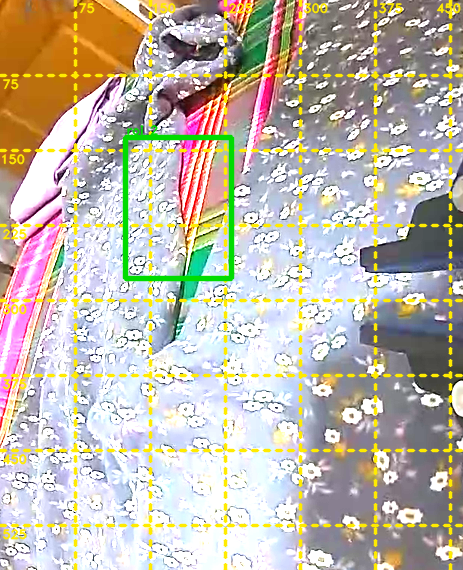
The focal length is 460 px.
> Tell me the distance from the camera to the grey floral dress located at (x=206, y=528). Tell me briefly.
Depth: 187 mm.
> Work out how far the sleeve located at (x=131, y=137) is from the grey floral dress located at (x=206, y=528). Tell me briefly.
Looks like 363 mm.
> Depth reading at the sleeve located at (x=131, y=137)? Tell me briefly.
Depth: 431 mm.
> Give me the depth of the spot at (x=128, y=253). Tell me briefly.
329 mm from the camera.
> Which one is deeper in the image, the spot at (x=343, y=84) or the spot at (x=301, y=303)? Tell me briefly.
The spot at (x=343, y=84), I'd say.
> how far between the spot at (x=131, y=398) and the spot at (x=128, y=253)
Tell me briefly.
approx 140 mm
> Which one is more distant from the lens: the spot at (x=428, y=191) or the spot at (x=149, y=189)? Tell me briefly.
The spot at (x=149, y=189) sits farther back.
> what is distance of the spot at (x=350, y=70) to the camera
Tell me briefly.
It's 242 mm away.
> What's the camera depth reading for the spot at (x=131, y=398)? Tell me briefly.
About 216 mm.
